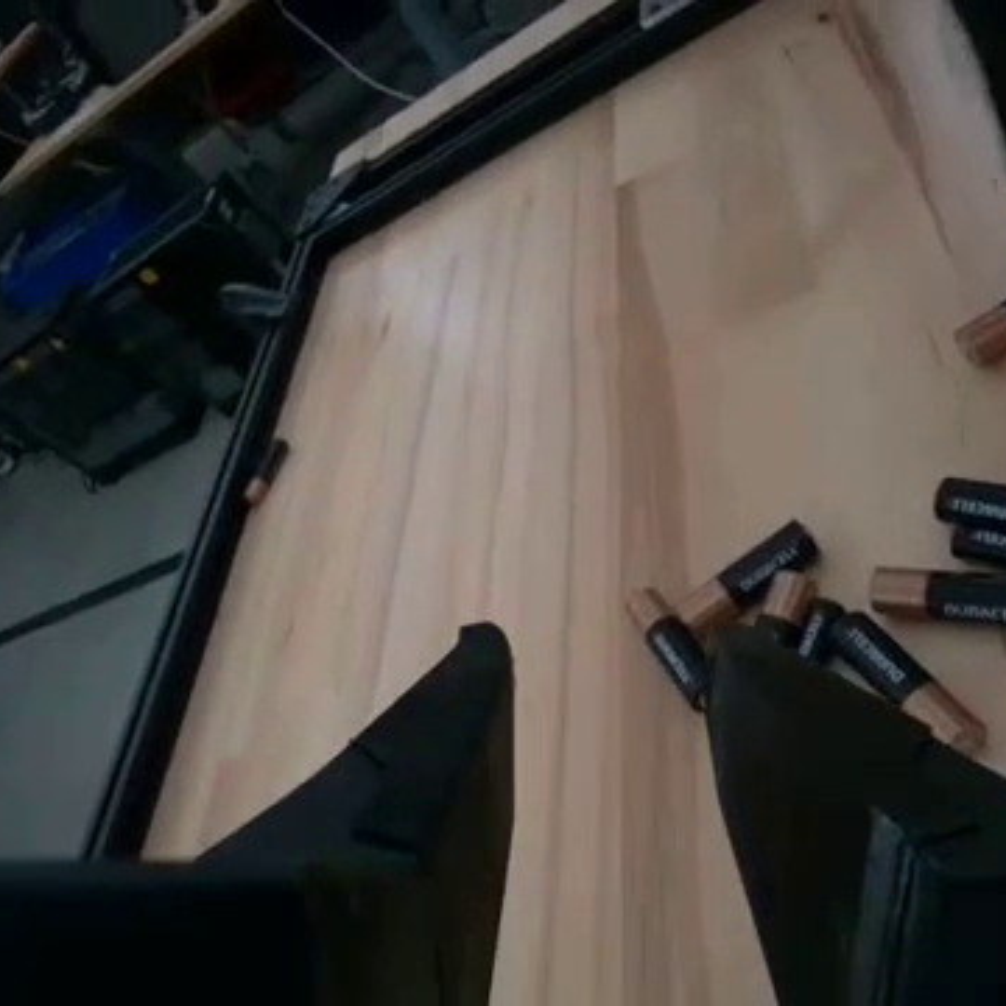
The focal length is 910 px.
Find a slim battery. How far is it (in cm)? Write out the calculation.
Pixel: (876, 655)
Edge pixels: (837, 620), (977, 753)
Size in the image = sqrt((977 - 837)**2 + (753 - 620)**2) = 193 px
True size ~ 5.0 cm
Distance from the camera = focal length * true size / size in the image = 910 * 5.0 / 193 = 23.6 cm
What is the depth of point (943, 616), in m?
0.25
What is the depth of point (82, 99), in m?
2.93
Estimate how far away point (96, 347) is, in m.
2.65
